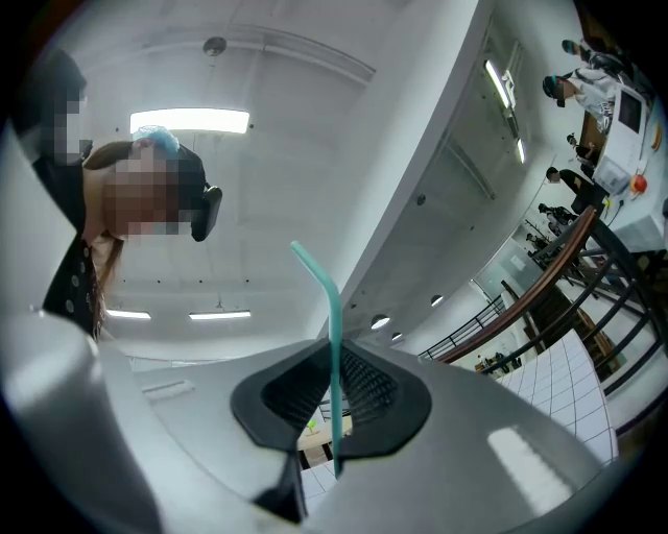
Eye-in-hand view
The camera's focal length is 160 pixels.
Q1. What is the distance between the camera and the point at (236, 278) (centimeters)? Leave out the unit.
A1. 317.2

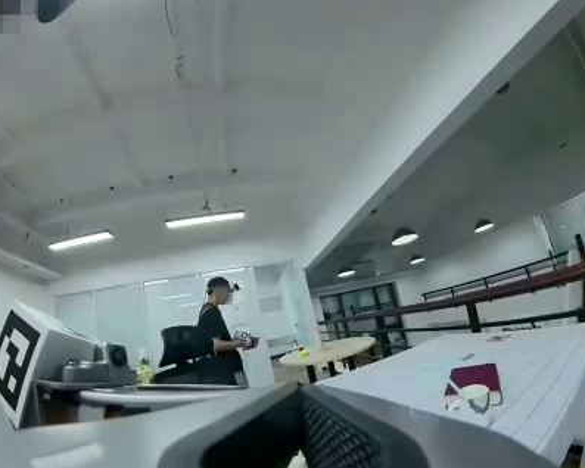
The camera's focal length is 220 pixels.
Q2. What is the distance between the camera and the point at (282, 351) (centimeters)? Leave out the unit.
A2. 427.5

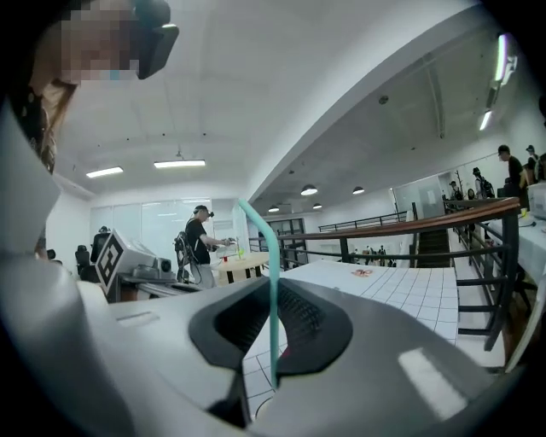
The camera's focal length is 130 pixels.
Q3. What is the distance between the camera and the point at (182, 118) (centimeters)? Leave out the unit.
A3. 206.8

